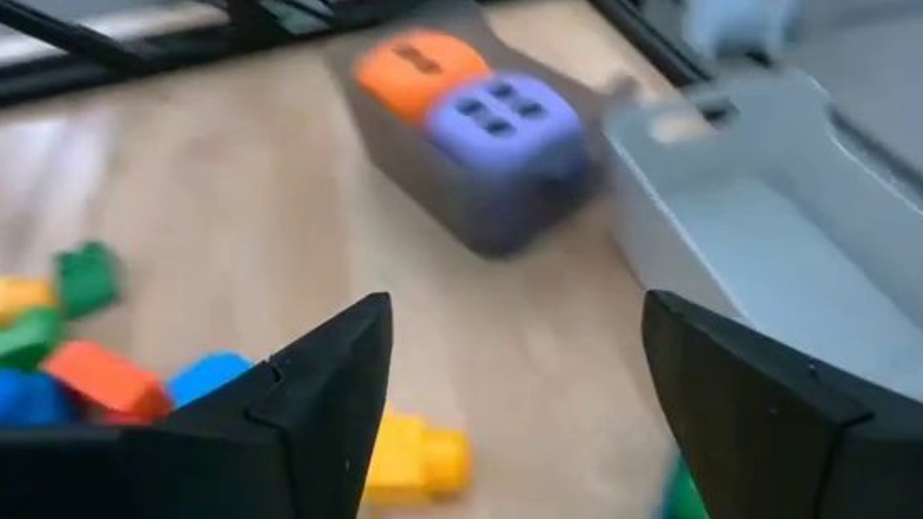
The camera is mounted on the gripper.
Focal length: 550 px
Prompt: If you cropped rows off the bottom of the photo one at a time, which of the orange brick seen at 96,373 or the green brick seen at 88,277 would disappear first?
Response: the orange brick

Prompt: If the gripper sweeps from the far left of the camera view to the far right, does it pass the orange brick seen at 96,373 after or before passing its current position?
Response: before

